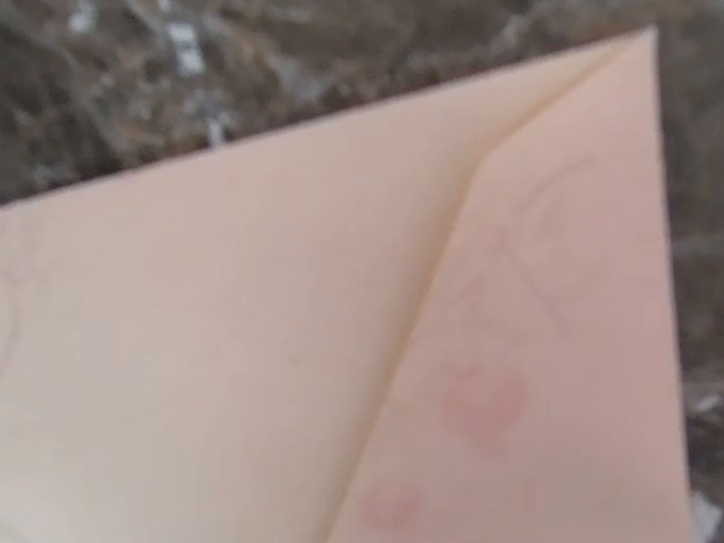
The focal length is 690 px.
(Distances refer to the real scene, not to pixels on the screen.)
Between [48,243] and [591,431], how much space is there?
59mm

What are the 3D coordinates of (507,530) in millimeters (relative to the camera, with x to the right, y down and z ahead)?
(17, 28, 75)

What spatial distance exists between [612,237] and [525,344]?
13 millimetres

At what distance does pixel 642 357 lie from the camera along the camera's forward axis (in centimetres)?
7.0

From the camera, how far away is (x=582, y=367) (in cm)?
7.0

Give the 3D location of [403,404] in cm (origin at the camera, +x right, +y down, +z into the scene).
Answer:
(0.5, 1.4, 7.3)

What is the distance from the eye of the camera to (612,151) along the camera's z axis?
2.60 inches

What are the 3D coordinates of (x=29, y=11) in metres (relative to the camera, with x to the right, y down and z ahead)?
(-0.030, -0.022, 0.070)

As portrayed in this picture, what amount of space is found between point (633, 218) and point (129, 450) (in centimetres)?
5.8

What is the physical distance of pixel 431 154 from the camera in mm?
68

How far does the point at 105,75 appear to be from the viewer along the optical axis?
0.231 feet

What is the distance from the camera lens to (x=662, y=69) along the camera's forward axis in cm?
6.5

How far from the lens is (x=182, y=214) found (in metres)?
0.07

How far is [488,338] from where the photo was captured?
7.0 centimetres

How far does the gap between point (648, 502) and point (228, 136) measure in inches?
2.26

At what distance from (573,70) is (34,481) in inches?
2.77

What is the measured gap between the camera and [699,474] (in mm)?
73

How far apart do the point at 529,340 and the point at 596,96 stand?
0.074 ft
